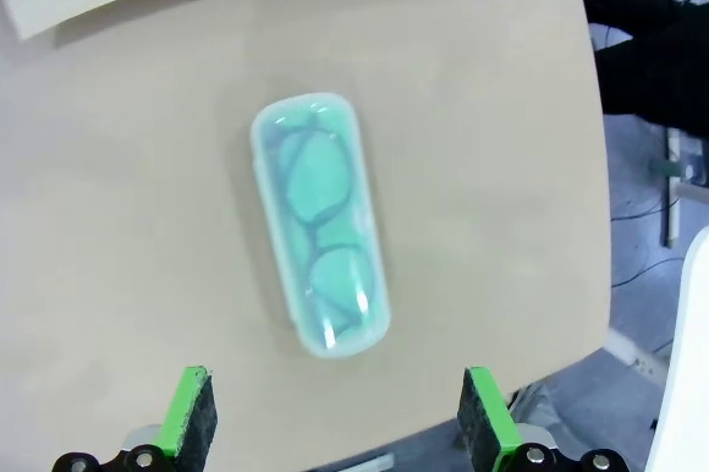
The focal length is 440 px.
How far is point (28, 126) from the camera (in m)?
0.210
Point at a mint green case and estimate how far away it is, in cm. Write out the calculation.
Location: (308, 157)
Edge pixels: (297, 97), (342, 356)
Size in pixels = √((342 − 297)² + (356 − 97)²) = 263 px
Real size ≈ 16.1 cm
Depth = focal length × real size ÷ size in pixels = 440 × 16.1 ÷ 263 = 26.9 cm
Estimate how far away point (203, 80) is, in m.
0.236
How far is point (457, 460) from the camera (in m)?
1.558
